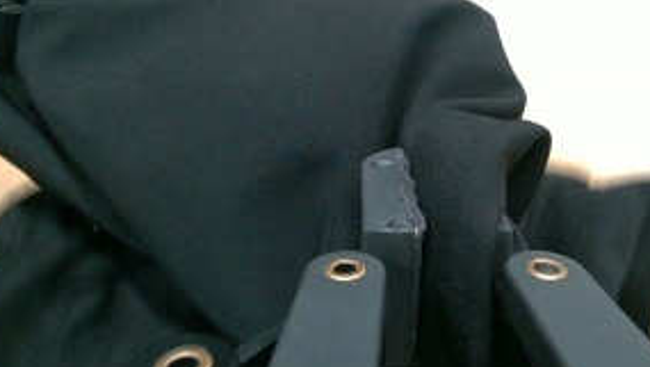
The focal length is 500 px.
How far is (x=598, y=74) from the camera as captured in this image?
9.82 inches

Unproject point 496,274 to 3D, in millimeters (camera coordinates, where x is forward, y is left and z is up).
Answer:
(80, -28, -15)

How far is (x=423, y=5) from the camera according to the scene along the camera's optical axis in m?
0.156

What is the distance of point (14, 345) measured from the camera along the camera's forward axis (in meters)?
0.203

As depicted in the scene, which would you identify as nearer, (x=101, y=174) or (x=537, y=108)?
(x=101, y=174)

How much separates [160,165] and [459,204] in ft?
0.323

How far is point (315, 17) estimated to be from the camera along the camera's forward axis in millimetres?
167

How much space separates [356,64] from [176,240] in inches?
2.85

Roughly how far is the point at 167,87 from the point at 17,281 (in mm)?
119

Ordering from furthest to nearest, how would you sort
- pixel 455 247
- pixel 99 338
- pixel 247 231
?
pixel 99 338
pixel 247 231
pixel 455 247

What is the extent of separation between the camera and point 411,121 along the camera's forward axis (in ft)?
0.415

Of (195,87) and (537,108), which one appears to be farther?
(537,108)

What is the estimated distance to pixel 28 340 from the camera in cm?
20.3

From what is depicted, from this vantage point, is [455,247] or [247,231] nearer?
[455,247]

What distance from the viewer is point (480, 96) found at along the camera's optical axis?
13.2cm

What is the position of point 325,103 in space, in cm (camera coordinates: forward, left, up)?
(14.4, 0.0, 2.3)

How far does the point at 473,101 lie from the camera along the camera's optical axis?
127 mm

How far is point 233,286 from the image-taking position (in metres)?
0.132

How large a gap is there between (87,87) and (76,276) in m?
0.088

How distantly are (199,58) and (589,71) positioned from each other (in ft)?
0.667

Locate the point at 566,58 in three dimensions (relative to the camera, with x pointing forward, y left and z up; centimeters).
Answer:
(26.2, -13.5, 7.0)

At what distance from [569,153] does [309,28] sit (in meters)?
0.137

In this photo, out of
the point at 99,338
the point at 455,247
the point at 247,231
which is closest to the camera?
the point at 455,247
